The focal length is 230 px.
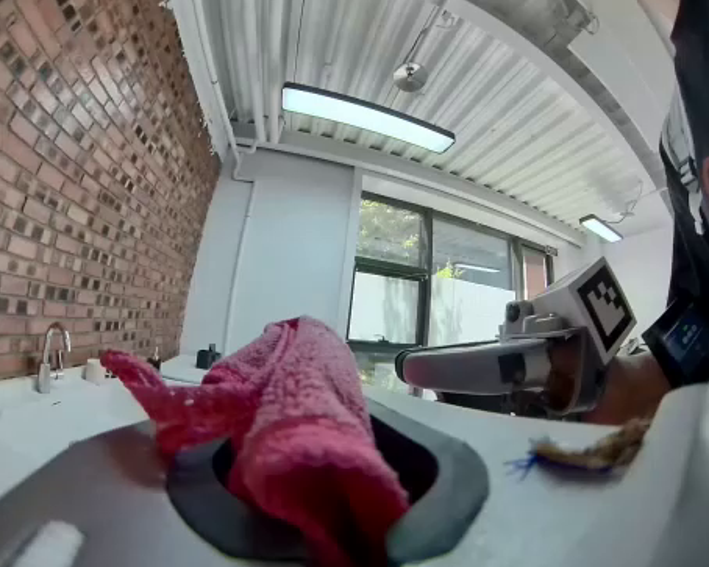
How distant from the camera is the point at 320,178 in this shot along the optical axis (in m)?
2.169

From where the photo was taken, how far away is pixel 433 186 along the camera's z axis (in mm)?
2436

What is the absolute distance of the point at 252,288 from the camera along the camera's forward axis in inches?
73.67

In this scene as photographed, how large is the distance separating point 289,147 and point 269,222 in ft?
2.557

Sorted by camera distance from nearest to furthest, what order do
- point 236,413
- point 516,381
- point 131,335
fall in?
point 236,413
point 516,381
point 131,335

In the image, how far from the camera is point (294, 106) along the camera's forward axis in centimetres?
126.2

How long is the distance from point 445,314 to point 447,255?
2.444 ft

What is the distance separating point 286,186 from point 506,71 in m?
2.063

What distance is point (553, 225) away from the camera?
117.02 inches

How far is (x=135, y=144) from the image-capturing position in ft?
2.394

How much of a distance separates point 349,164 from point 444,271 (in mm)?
1686

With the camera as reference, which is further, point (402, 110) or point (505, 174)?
point (505, 174)

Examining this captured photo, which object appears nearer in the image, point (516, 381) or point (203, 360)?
point (516, 381)

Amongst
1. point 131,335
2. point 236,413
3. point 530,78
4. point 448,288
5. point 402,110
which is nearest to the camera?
point 236,413

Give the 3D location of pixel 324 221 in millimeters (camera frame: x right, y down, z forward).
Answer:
(-281, -580, 2119)

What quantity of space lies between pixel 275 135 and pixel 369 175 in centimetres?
101.3

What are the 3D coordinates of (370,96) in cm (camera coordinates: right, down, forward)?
(15.1, -152.2, 158.7)

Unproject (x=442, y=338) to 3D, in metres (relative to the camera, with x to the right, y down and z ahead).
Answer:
(1.044, 0.655, 2.701)

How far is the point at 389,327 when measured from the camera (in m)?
2.527

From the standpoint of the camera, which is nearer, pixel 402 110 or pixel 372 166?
pixel 402 110

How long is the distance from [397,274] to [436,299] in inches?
23.73

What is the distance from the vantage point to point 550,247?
132.53 inches

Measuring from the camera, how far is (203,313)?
173.9 cm
